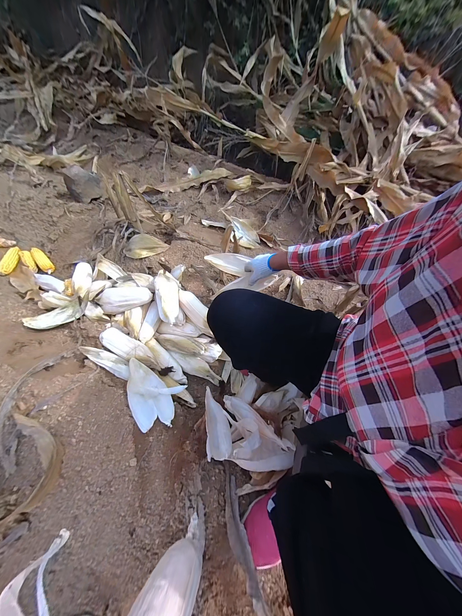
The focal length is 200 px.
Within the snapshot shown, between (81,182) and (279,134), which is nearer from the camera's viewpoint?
(81,182)

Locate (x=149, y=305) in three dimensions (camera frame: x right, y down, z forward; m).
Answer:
(-0.328, -0.009, 0.788)

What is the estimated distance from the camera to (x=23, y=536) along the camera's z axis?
1.517 ft

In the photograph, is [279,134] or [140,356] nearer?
[140,356]

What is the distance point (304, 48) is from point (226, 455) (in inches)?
92.21

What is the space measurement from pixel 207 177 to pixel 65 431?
1.376 meters

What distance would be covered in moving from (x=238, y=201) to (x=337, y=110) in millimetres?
831

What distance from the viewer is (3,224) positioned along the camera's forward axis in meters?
1.033

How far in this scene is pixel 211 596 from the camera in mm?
401

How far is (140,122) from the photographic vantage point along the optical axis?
1.473 meters

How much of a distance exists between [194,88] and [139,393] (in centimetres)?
203.1

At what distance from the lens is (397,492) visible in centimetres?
19.5

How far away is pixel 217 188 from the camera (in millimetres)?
1233

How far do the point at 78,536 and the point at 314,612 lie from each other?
0.526m

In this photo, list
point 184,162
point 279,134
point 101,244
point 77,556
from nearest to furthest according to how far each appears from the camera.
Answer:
point 77,556 → point 101,244 → point 279,134 → point 184,162

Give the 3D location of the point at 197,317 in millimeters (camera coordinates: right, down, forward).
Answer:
(-125, 36, 731)

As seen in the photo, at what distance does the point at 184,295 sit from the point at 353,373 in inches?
25.25

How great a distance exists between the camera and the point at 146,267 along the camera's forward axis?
33.97 inches

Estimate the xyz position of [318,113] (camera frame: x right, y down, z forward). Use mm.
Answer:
(561, -1244, 1254)

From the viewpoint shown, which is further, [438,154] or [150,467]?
[438,154]

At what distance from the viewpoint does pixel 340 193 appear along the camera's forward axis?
39.82 inches

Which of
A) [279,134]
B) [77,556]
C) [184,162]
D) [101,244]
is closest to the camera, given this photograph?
[77,556]

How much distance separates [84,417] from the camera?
0.517 m
